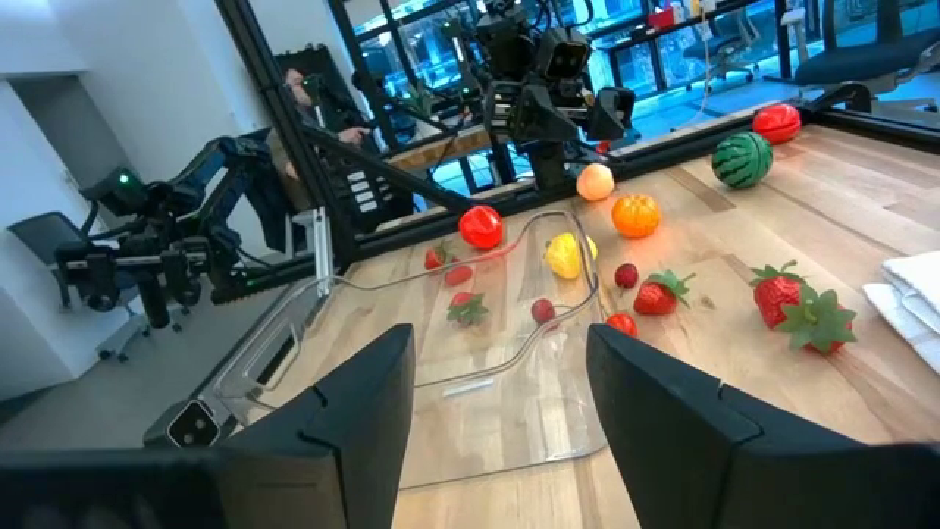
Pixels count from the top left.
In the gripper's forward direction, the gap from the tips to the white cloth at pixel (905, 299) measures 170 millimetres.
From the fingertips, the distance to the strawberry at pixel (664, 288) comes to 318 millimetres.
The lateral offset of the white cloth at pixel (905, 299) from the gripper fingertips is 262 millimetres to the right.
